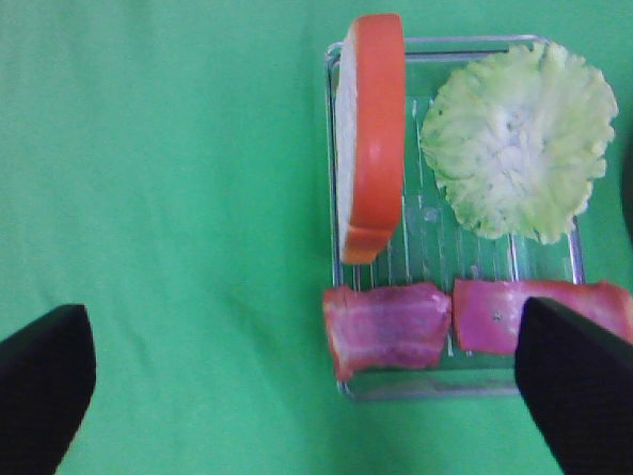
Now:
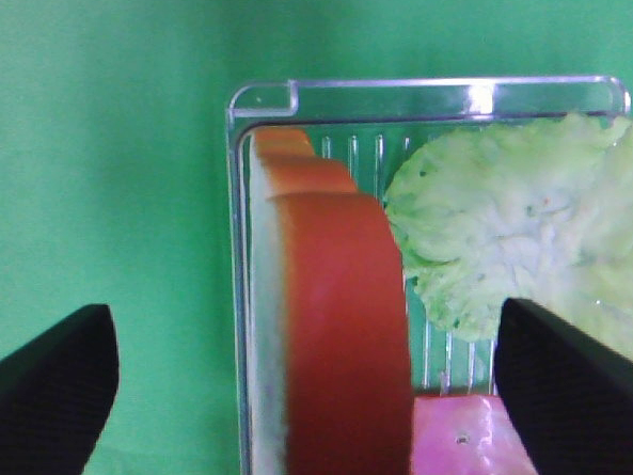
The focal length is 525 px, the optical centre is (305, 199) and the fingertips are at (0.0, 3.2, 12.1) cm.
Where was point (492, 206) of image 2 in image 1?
[487, 129]
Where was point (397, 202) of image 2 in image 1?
[427, 138]
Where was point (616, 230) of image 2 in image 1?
[557, 116]
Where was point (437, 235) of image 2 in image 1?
[455, 158]
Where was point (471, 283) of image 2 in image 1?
[484, 193]
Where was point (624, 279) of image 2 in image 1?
[568, 141]
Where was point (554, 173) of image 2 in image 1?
[516, 94]
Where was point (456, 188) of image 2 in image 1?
[462, 120]
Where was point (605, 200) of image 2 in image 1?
[547, 101]
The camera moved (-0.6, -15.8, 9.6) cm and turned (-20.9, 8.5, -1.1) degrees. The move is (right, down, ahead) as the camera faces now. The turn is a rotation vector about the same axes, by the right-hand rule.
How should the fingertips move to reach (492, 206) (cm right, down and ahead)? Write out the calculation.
Same point in image 1: (487, 129)
Lens distortion: small
Corrected for the turn = (487, 129) rotated by (20.9, -8.5, 1.1) degrees = (423, -75)
Parallax in y = -75 - 206 = -281 px
Pixels from centre = -75 - 199 = -274 px
Depth = (focal length * move down - pixels from centre * move ahead) / parallax = (525 * (-15.8) - (-274) * 9.6) / (-281) = (-8295 - (-2630.4)) / (-281) = -5664.6 / (-281) = 20.2 cm
Right of the camera = (x - centre x) * depth / focal length = (492 - 305) * 20.2 / 525 = 7.2 cm
Down from the camera = (y - centre y) * depth / focal length = (206 - 199) * 20.2 / 525 = 0.3 cm
From the fingertips = (right, down, depth) - fingertips = (7.2, 0.3, 20.2) - (0.0, 3.2, 12.1) = (7.2, -2.9, 8.1) cm
Would the fingertips close on that exact spot? no
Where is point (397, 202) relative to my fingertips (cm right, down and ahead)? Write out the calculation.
Same point in image 1: (427, 138)
Lens distortion: small
Corrected for the turn = (427, 138) rotated by (20.9, -8.5, 1.1) degrees = (359, -69)
Parallax in y = -69 - 202 = -271 px
Pixels from centre = -69 - 199 = -268 px
Depth = (focal length * move down - pixels from centre * move ahead) / parallax = (525 * (-15.8) - (-268) * 9.6) / (-271) = (-8295 - (-2572.8)) / (-271) = -5722.2 / (-271) = 21.1 cm
Right of the camera = (x - centre x) * depth / focal length = (397 - 305) * 21.1 / 525 = 3.7 cm
Down from the camera = (y - centre y) * depth / focal length = (202 - 199) * 21.1 / 525 = 0.1 cm
From the fingertips = (right, down, depth) - fingertips = (3.7, 0.1, 21.1) - (0.0, 3.2, 12.1) = (3.7, -3.1, 9.0) cm
Would the fingertips close on that exact spot? no
